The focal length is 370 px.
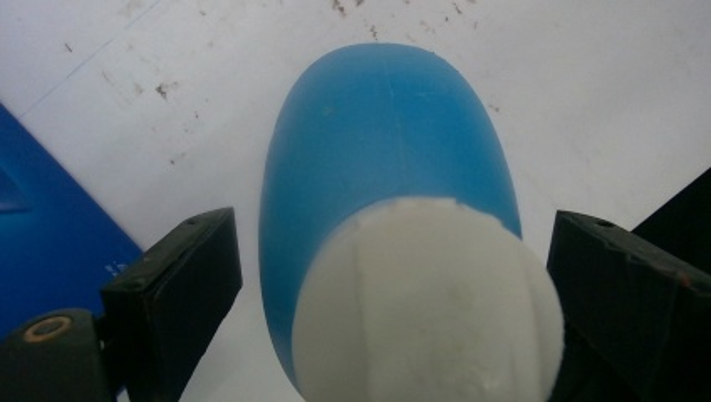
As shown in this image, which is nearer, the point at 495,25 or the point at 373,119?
the point at 373,119

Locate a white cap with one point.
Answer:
(428, 302)

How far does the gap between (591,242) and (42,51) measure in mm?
287

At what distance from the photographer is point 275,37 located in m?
0.217

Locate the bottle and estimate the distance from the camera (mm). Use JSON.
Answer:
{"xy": [386, 143], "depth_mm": 61}

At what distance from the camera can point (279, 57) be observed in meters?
0.218

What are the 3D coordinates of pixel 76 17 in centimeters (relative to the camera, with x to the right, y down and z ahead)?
(-16.3, -10.8, 21.1)

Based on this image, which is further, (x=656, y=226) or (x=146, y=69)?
(x=656, y=226)

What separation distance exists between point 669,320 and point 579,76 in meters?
0.214

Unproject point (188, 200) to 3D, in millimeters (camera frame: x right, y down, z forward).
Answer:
(-103, -1, 223)

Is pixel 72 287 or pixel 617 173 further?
pixel 617 173

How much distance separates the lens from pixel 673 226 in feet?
0.800

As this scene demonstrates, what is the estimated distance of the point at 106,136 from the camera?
217 millimetres

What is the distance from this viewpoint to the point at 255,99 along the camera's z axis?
0.721 feet

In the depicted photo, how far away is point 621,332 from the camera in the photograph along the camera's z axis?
0.239 feet

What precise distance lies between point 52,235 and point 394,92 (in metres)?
0.188

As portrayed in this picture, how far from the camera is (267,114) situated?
0.221 meters

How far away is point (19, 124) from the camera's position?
21.1 cm

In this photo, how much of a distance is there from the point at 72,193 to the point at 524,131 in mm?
273
